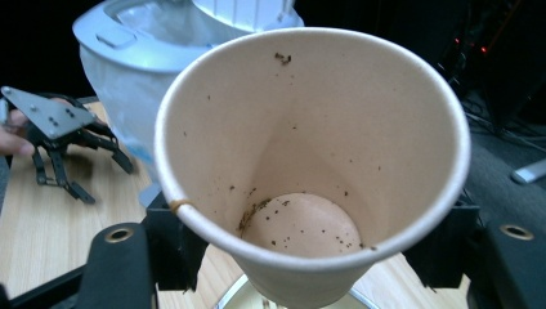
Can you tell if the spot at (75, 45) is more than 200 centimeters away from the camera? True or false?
False
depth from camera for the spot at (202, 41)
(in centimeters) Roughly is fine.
Roughly 39 centimeters
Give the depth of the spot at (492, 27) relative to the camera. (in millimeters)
Roughly 1638 millimeters
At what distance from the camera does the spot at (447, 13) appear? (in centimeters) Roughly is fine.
Roughly 132 centimeters
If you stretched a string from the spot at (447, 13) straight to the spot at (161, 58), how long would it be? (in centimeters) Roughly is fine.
Roughly 156 centimeters
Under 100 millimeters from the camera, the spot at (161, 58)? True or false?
False
